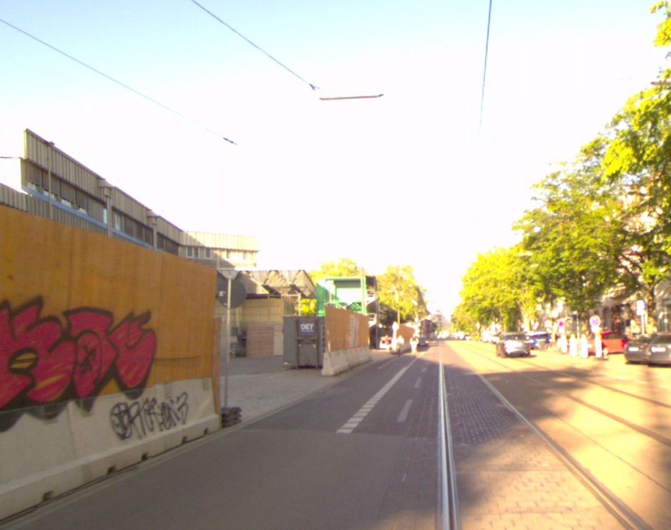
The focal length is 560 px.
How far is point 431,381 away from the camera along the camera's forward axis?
19164 mm

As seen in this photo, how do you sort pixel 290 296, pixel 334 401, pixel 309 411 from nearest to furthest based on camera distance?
pixel 309 411
pixel 334 401
pixel 290 296

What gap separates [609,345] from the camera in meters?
31.3

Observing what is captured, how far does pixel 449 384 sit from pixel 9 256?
1353 cm

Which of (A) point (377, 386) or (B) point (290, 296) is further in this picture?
(B) point (290, 296)

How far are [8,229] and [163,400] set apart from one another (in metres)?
3.68

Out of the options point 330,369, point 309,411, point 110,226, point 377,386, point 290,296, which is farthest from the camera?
point 290,296

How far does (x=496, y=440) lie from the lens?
7801mm

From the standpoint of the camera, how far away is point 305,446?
8860mm

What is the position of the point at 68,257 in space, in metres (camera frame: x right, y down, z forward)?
(-2.93, -0.02, 7.03)

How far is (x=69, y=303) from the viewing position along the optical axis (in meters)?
7.05

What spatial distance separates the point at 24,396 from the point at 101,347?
1.32 meters

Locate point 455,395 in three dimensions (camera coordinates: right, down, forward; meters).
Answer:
(3.22, 3.45, 14.14)

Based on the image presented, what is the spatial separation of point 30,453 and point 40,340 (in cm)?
119

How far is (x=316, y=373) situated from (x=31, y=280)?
19.9 metres

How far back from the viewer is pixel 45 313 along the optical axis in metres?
6.67

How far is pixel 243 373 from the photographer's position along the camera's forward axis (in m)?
26.1

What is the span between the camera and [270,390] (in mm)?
18832

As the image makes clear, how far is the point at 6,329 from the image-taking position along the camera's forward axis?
6095mm

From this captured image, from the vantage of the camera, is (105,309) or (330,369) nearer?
(105,309)

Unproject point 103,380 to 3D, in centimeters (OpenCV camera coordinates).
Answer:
(-285, 152, 758)

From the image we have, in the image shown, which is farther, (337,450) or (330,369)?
(330,369)

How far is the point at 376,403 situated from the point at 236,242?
68398mm
